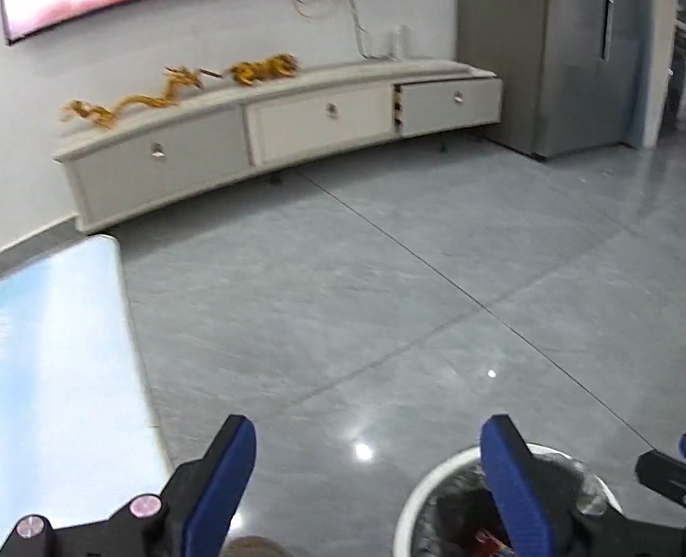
[request] Which of the spot at (672,67) and the worktop at (50,341) is at the greater distance from the camera?
[reply] the spot at (672,67)
[request] From this vantage point, how far off is the spot at (275,472) (inches)?
[reply] 26.6 inches
[request] Estimate the depth separation of the spot at (510,298) relative to the spot at (26,465). (in inches)
[reply] 31.7 inches
[request] How far off is the spot at (163,29) from whoever took this picture (inches)?
[reply] 48.8 inches
[request] Distance of the spot at (118,286) from the lens (inches)?
[reply] 14.3 inches
[request] Please verify whether the lens is less than 20 inches from the spot at (557,201).
[reply] no
[request] Any idea how far the spot at (26,465) is from the worktop at (50,341) (inches)?
[reply] 4.9 inches
